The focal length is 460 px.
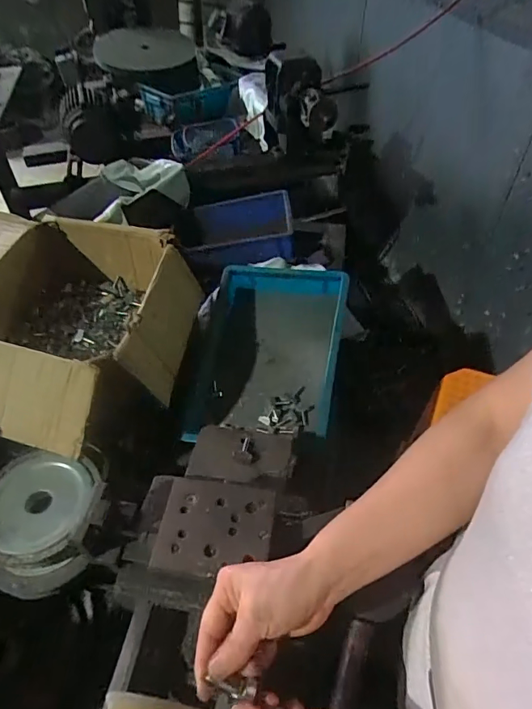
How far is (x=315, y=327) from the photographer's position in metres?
0.921

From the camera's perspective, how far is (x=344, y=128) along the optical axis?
1.402 m

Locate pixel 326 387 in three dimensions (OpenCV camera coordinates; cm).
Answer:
(10.9, 5.9, 83.7)

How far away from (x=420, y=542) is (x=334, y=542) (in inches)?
2.70

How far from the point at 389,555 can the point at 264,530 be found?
0.136 m

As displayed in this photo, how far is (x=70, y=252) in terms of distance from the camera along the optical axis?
3.006 ft

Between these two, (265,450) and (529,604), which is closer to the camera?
(529,604)

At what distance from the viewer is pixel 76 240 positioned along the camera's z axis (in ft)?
2.960

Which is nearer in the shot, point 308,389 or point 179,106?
point 308,389

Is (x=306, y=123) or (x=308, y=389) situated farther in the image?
(x=306, y=123)

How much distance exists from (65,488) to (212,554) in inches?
11.70

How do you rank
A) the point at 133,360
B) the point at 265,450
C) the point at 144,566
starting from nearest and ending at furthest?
1. the point at 144,566
2. the point at 265,450
3. the point at 133,360

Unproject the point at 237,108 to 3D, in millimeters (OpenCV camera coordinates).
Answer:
(-95, -816, 1533)

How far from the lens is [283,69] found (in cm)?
120.8

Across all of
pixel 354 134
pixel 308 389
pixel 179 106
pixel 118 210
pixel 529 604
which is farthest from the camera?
pixel 179 106

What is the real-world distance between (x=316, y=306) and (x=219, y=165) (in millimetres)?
804

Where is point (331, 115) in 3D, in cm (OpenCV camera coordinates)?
(18.2, -66.1, 128.1)

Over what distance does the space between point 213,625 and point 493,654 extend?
19.7cm

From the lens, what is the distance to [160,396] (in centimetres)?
75.3

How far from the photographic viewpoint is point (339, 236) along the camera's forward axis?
126.1cm

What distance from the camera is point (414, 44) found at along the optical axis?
129.7 cm

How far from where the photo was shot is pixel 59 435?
663 mm

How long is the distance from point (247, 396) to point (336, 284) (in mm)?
283
